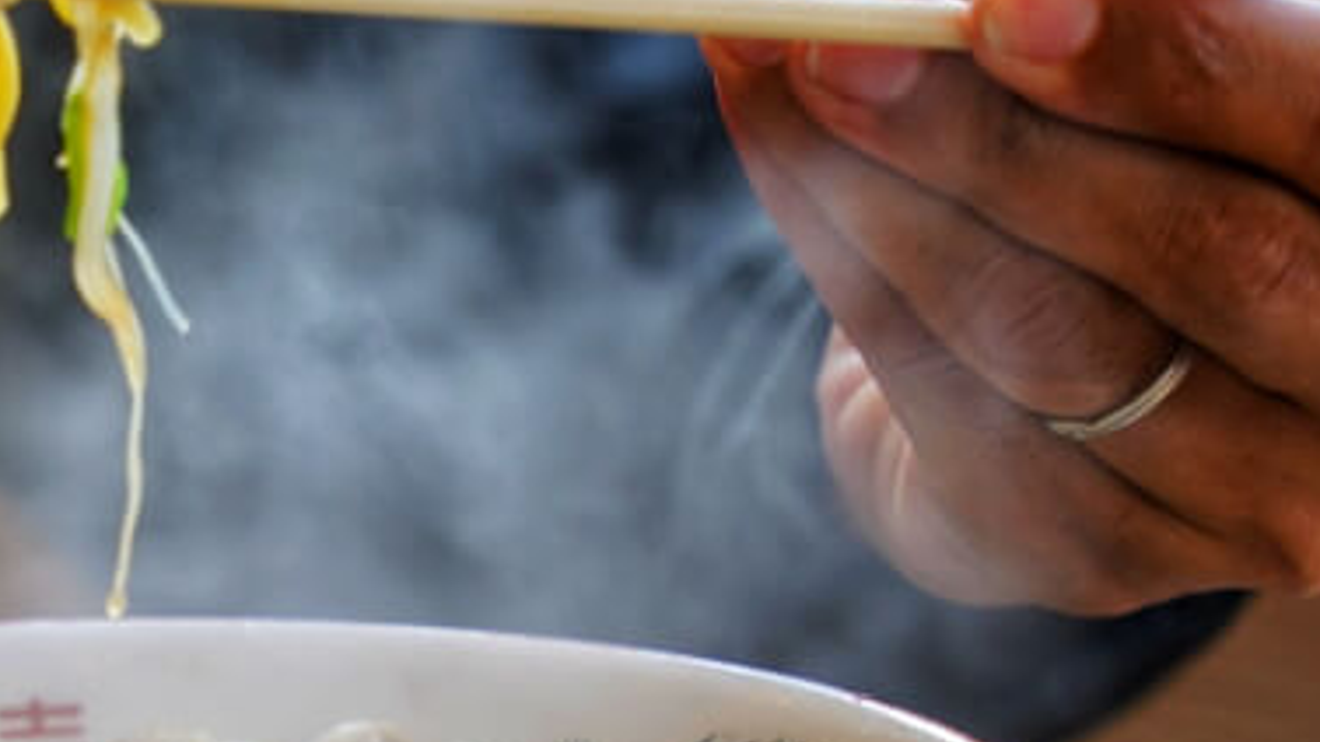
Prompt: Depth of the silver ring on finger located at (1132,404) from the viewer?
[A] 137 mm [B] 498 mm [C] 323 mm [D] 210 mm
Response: [B]

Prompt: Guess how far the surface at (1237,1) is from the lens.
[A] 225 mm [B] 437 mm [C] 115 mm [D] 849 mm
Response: [B]

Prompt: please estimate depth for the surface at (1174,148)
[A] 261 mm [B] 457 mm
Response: [B]

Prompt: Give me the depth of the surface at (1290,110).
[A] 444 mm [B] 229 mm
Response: [A]

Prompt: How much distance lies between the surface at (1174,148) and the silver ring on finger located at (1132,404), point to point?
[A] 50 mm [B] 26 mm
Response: [A]

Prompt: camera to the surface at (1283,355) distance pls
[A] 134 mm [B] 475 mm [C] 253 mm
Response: [B]

